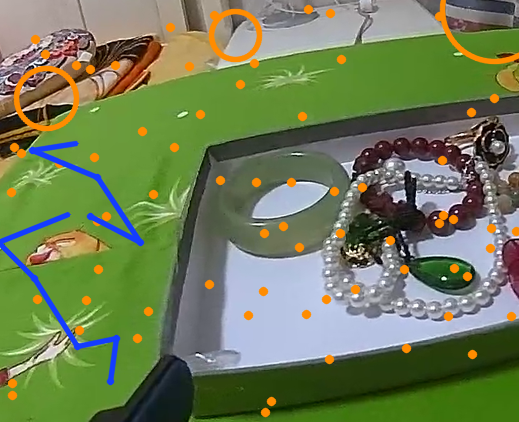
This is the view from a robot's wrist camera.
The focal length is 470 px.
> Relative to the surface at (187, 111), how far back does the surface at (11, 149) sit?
21.7 inches
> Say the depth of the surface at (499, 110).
10.8 inches
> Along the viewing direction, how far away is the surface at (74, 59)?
40.1 inches
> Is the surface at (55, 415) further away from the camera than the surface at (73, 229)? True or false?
false
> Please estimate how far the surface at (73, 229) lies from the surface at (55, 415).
6.0 inches
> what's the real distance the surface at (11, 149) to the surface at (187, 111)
29.8 inches
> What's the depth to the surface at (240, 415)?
7.2 inches
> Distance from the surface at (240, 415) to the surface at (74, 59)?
40.8 inches
